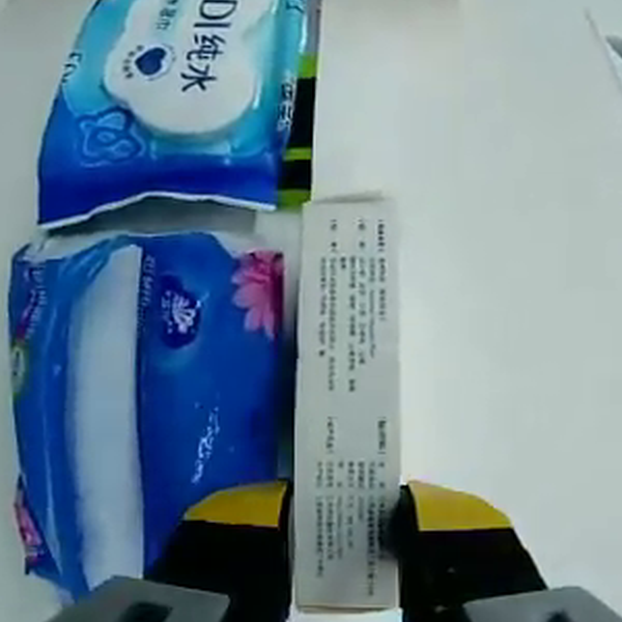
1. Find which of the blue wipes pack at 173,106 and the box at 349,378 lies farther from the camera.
The blue wipes pack.
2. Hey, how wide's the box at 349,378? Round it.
About 1 in.
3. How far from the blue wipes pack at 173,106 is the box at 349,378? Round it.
About 5 in.
